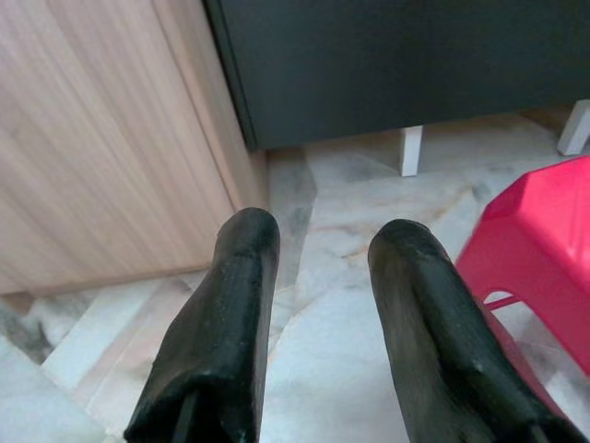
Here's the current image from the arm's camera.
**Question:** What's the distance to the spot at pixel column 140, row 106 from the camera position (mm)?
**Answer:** 477 mm or so.

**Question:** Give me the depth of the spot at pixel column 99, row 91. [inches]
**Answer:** Around 18.1 in.

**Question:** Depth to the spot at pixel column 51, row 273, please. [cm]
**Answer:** The depth is 73.1 cm.

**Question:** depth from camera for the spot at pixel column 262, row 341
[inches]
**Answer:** Close to 2.7 in.

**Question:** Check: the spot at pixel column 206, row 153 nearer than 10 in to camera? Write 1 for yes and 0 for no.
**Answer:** 0

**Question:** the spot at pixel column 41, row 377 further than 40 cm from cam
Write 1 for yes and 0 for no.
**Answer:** 1

